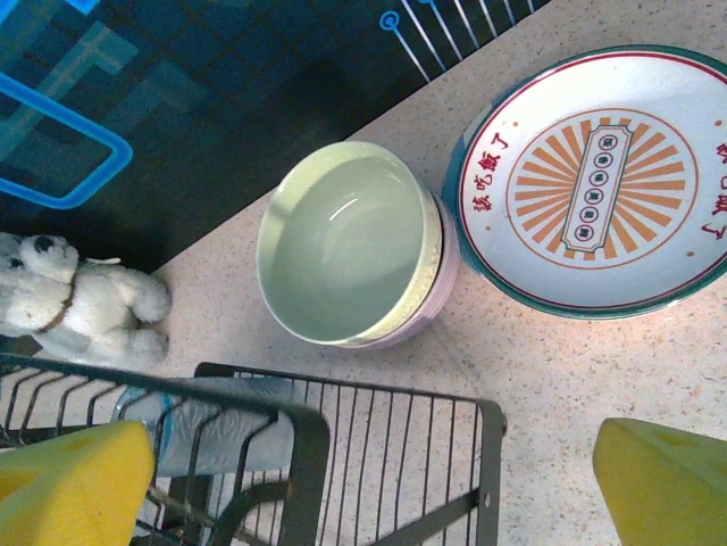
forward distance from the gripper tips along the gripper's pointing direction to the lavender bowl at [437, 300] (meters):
0.220
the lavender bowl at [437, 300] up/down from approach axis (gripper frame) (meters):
down: 0.089
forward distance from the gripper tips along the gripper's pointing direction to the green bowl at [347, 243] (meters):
0.303
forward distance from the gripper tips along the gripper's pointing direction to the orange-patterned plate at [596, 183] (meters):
0.252
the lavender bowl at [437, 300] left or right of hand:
right
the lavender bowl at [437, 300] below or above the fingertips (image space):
above
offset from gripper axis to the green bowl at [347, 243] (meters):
left: 0.019, then down: 0.078
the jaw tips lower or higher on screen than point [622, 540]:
higher
